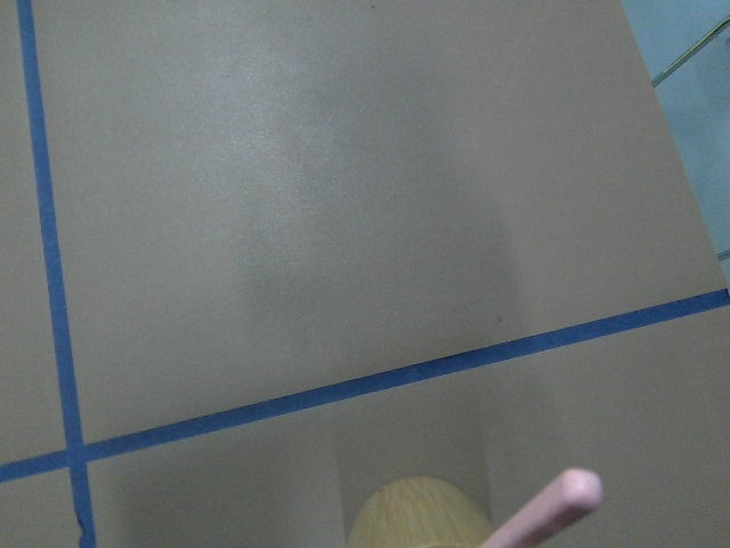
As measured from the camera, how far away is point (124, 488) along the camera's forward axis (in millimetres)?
306

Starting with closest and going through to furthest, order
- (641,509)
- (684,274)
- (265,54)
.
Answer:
(641,509)
(684,274)
(265,54)

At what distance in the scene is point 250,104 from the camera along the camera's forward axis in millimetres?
348

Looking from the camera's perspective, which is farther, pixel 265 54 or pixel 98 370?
pixel 265 54

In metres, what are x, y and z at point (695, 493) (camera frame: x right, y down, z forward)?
(0.190, 0.128, 0.303)

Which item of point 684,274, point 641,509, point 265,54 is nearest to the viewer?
point 641,509

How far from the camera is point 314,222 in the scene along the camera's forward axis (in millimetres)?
334

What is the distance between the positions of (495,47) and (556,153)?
84 millimetres

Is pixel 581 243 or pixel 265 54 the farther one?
pixel 265 54

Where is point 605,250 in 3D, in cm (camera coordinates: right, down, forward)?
(14.9, -1.4, 32.9)

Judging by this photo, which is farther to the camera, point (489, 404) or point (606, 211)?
point (606, 211)

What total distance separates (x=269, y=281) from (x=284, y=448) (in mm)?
100

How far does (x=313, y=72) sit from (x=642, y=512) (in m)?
0.34

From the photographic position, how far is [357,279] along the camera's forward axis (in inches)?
12.87

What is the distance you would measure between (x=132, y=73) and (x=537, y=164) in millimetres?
274

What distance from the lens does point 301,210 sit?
335 millimetres

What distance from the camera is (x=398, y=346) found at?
31.9cm

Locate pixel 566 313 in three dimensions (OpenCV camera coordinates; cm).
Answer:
(12.2, 2.5, 32.2)

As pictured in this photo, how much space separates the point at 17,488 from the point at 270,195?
22.8 cm

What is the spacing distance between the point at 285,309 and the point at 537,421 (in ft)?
0.54

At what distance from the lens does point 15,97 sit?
0.35 m

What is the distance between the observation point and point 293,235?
33.2cm

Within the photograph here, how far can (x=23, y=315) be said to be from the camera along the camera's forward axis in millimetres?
324
